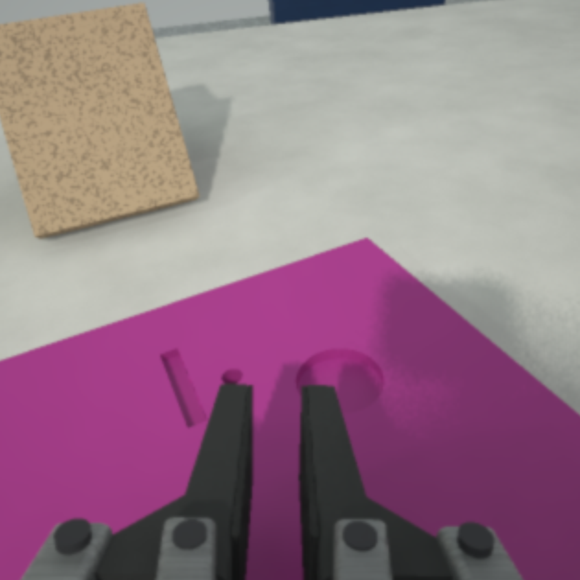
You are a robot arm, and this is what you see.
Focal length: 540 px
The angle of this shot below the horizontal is 37 deg.
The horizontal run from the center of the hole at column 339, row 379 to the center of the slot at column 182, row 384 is 5 centimeters.
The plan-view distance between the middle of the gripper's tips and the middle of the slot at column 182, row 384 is 5 centimeters.
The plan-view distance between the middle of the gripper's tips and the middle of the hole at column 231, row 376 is 4 centimeters.
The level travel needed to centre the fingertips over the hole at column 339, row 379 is 4 centimeters.
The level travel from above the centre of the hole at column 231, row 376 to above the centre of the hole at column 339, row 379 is 3 centimeters.
